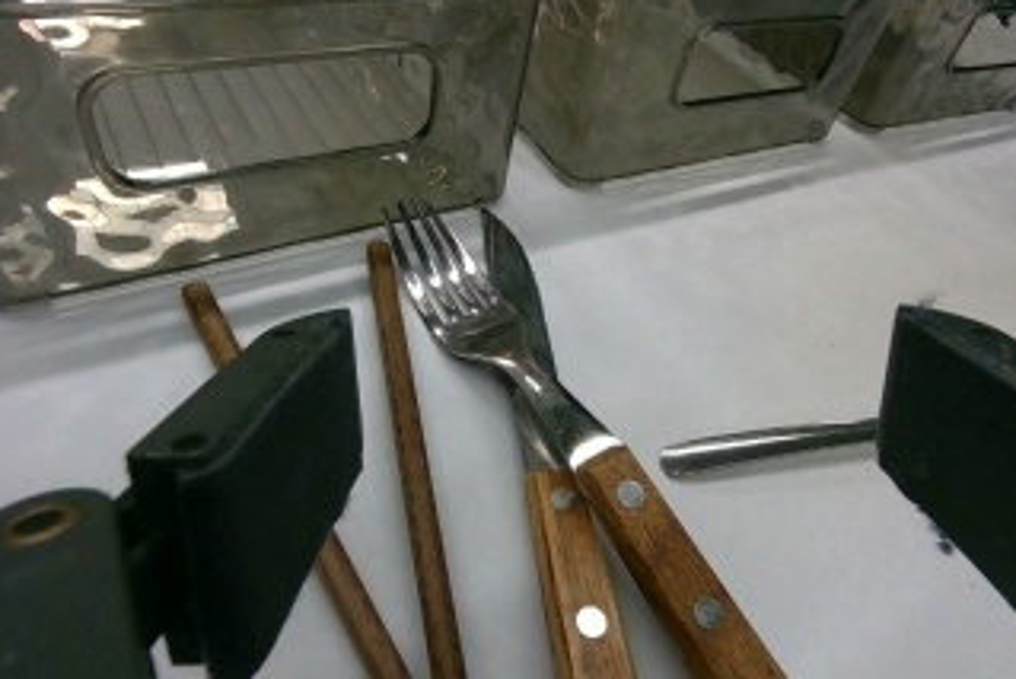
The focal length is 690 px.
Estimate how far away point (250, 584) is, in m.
0.066
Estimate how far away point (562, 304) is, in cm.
21.4
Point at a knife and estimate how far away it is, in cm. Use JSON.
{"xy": [587, 639], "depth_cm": 13.1}
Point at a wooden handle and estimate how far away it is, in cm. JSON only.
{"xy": [724, 651], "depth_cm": 13.0}
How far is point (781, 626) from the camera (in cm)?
15.2
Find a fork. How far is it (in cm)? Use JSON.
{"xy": [476, 323], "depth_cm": 19.7}
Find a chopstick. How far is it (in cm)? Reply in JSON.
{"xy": [348, 594], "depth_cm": 13.6}
